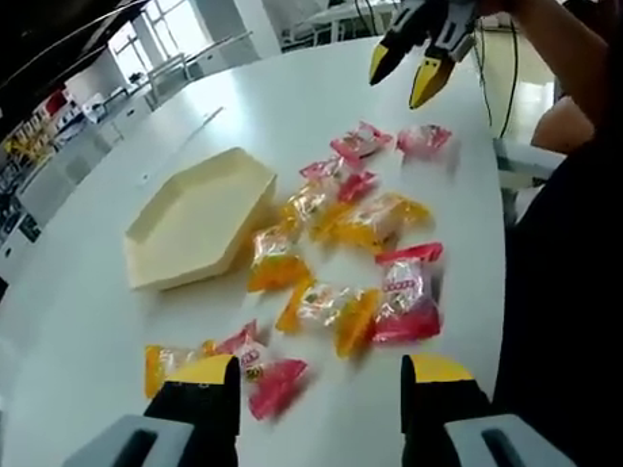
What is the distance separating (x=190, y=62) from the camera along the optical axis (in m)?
2.22

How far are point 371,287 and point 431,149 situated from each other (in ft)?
0.49

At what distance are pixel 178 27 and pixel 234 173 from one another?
535.0 centimetres

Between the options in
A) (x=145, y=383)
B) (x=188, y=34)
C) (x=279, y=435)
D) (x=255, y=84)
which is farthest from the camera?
(x=188, y=34)

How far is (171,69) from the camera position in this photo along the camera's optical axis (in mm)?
2058

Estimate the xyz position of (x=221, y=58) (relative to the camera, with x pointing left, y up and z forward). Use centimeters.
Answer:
(98.1, 184.5, 252.1)

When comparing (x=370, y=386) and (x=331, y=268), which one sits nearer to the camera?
(x=370, y=386)

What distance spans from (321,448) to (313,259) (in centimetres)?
14.8

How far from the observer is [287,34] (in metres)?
2.57

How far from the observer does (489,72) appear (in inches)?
72.54

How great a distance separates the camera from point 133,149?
713mm

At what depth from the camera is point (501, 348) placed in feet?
0.46

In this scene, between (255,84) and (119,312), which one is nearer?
(119,312)

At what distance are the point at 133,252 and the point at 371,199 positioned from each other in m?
0.28

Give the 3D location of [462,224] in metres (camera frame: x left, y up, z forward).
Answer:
(-0.123, 0.007, 0.210)

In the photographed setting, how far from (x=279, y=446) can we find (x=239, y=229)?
0.17 metres

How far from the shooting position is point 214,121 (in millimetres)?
577

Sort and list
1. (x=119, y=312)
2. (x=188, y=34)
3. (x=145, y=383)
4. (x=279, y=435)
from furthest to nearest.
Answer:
1. (x=188, y=34)
2. (x=119, y=312)
3. (x=145, y=383)
4. (x=279, y=435)

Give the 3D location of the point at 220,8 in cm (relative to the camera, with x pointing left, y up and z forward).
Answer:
(131.2, 309.1, 289.9)

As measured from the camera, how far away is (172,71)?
207.9cm

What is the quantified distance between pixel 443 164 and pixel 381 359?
0.20 m

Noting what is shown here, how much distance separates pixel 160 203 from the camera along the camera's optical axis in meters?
0.35

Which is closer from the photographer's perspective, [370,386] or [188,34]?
[370,386]
